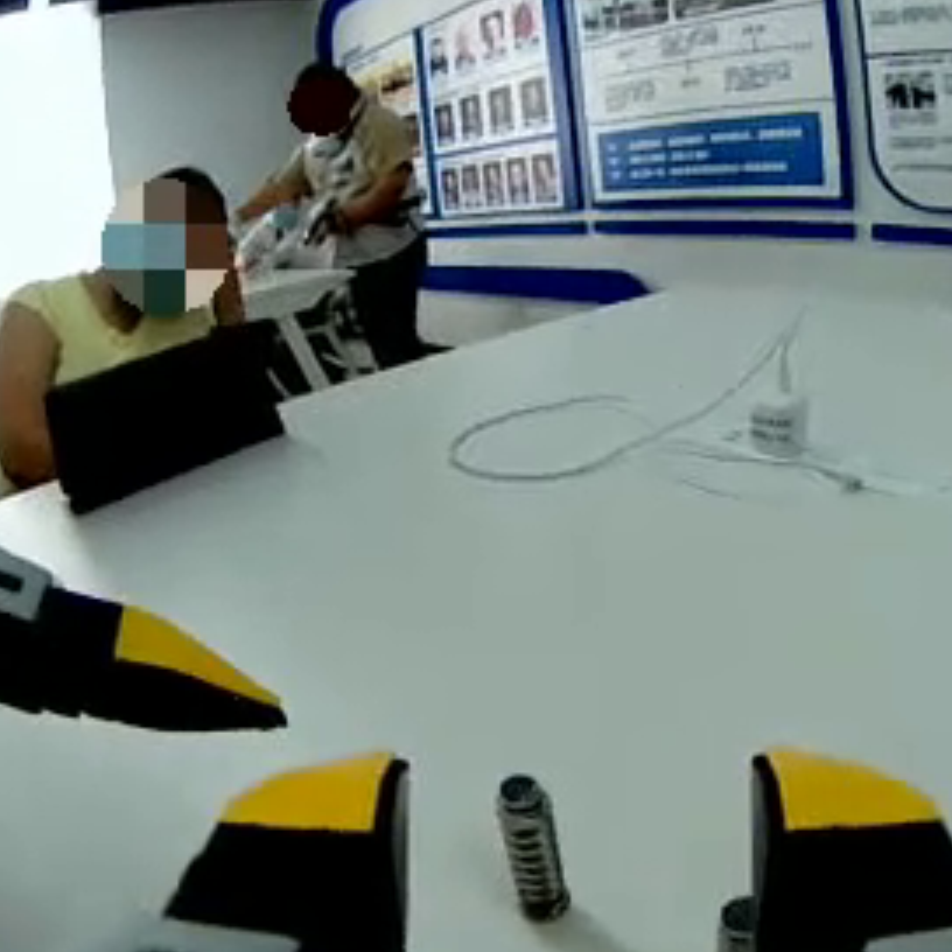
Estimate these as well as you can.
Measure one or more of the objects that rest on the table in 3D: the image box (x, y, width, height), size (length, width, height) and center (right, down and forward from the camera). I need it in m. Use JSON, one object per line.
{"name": "silver metal cylinder", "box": [497, 774, 73, 146], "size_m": [0.015, 0.008, 0.056], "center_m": [0.014, 0.113, 0.194]}

